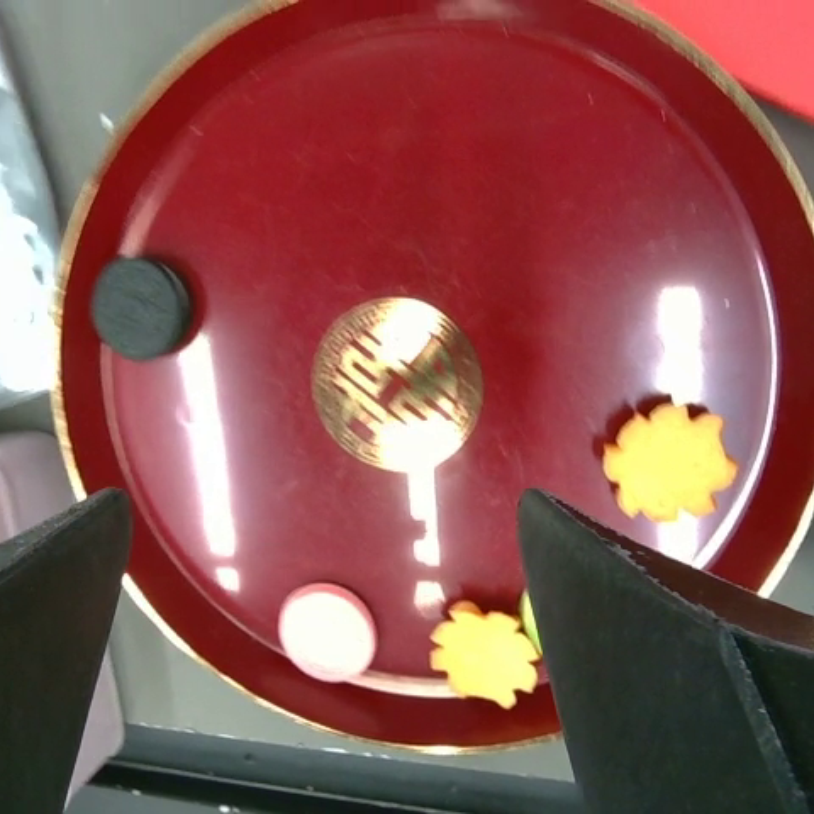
If one sentence says the black round is not left of centre and another says the black round is not right of centre, which sentence is wrong, the first or the second?
A. the first B. the second
-> A. the first
If I nudge the black round horizontally to decrease its separation from the gripper, does it move right or left?
A. right B. left
-> A. right
